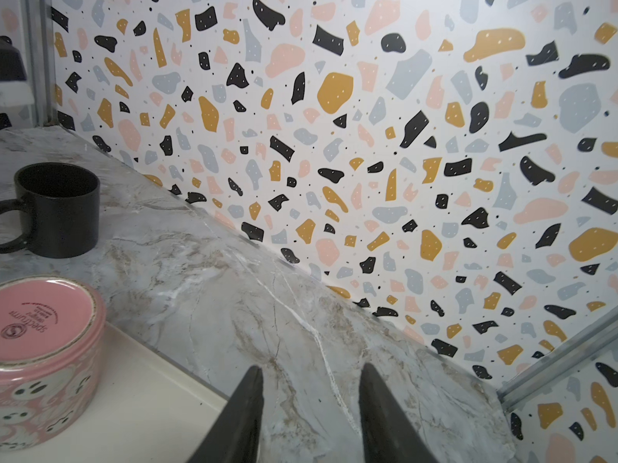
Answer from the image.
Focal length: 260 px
Q1. Tell me the sideways distance I'd have to cover to line up with the pink cup at <25, 332>. (in cm) Count right as positive.
A1. -20.7

Q2. What distance along the pointing axis separates the jaws from the pink cup at <25, 332>? (in cm)
A2. 7.9

Q3. Is the handle at <12, 205> less than 20 centimeters from the gripper's fingertips? Return a boolean.
A3. false

